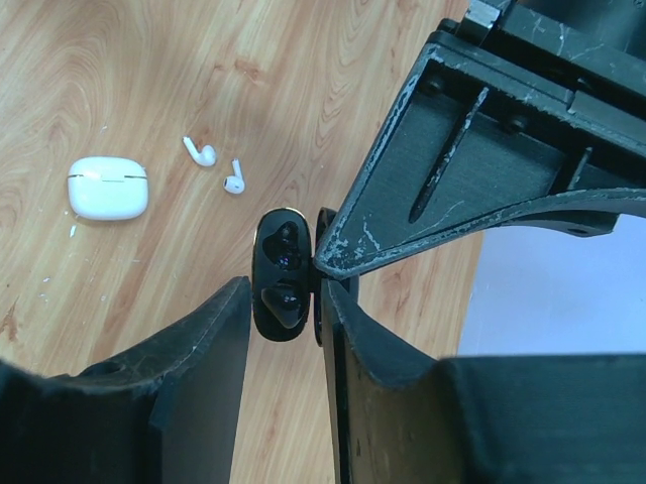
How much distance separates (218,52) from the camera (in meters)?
0.378

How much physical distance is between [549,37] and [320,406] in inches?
15.54

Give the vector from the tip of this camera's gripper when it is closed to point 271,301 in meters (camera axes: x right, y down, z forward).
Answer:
(-0.007, 0.006, 0.015)

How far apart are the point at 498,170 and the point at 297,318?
0.291 feet

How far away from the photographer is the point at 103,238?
0.316 m

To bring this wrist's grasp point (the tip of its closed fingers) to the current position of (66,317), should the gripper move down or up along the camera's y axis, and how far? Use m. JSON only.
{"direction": "down", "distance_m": 0.036}

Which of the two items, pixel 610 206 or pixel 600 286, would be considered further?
pixel 600 286

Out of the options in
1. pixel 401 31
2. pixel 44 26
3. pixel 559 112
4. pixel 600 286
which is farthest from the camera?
pixel 401 31

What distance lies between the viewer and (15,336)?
279mm

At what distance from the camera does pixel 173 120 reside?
0.351 metres

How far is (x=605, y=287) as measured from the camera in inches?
19.71

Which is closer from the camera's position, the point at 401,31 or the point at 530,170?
the point at 530,170

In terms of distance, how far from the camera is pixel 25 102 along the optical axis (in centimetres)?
28.4

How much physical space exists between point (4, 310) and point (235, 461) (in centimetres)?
22.8

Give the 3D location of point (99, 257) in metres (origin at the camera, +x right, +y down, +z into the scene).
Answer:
(-0.166, 0.012, 0.313)

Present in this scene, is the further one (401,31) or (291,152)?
(401,31)

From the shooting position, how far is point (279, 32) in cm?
42.0

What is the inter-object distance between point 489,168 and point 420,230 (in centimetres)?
3.2

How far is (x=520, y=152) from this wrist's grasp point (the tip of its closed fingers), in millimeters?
93

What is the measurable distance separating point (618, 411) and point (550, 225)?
0.174 m

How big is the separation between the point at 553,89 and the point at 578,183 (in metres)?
0.033

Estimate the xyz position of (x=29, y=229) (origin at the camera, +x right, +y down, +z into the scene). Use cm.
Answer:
(-20.1, -0.9, 28.5)

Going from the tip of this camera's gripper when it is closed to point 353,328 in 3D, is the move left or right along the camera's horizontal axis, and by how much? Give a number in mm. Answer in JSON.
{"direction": "right", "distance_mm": 20}

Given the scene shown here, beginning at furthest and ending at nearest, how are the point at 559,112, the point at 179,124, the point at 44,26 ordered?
1. the point at 179,124
2. the point at 44,26
3. the point at 559,112

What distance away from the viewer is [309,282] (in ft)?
0.531

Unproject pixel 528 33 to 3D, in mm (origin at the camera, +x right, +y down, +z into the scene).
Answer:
(63, -64, 134)

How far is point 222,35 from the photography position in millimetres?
380
